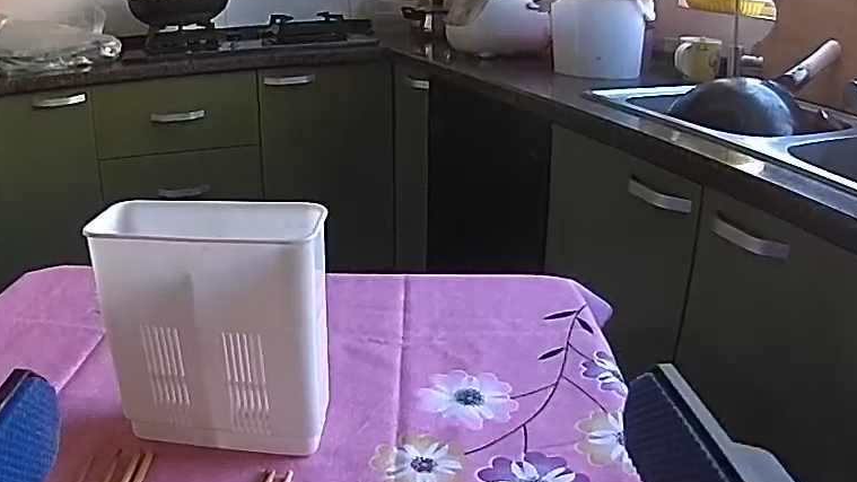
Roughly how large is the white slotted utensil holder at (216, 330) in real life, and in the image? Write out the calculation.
True size ≈ 16.7 cm
Edge pixels: (206, 200), (206, 447)
Size in the image = 447 − 200 = 247 px
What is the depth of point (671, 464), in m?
0.087
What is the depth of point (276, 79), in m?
1.962
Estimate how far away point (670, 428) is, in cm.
8.9
